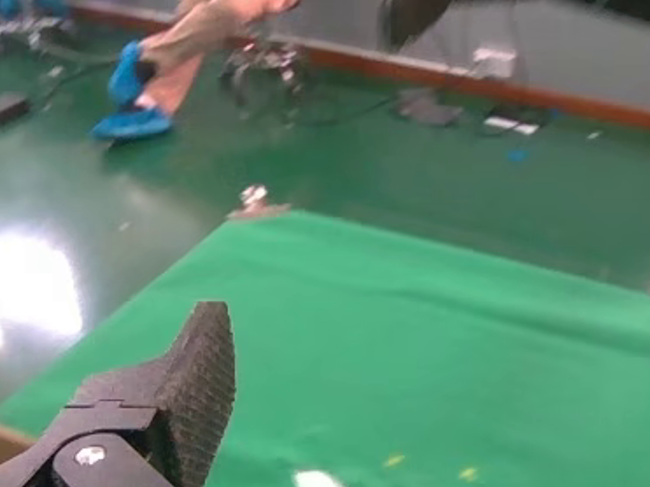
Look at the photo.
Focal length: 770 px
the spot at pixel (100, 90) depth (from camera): 3.4 metres.
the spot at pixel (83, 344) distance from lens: 0.8 metres.
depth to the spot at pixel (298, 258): 0.9 metres.
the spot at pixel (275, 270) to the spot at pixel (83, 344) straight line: 0.2 metres.
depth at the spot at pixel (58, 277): 2.2 metres.
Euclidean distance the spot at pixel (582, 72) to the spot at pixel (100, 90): 2.0 metres.
